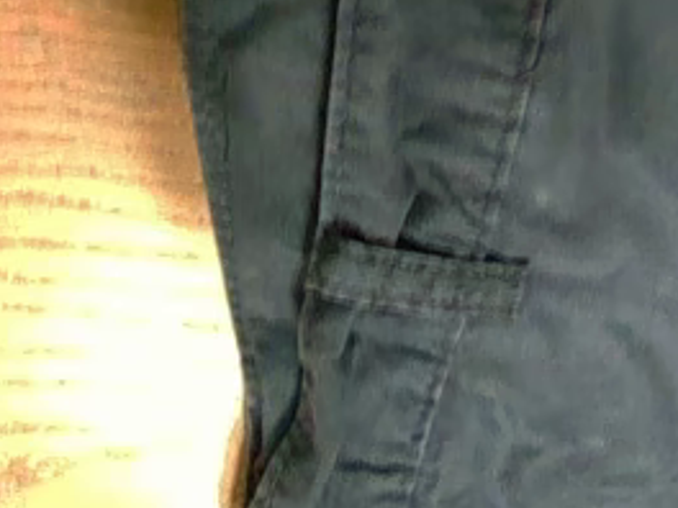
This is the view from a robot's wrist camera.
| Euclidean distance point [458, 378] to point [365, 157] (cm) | 5.2 |
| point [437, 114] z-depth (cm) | 16.2 |
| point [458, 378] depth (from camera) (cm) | 17.8 |
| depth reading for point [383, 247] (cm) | 16.8 |
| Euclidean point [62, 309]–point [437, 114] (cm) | 8.1 |
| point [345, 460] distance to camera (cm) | 18.1 |
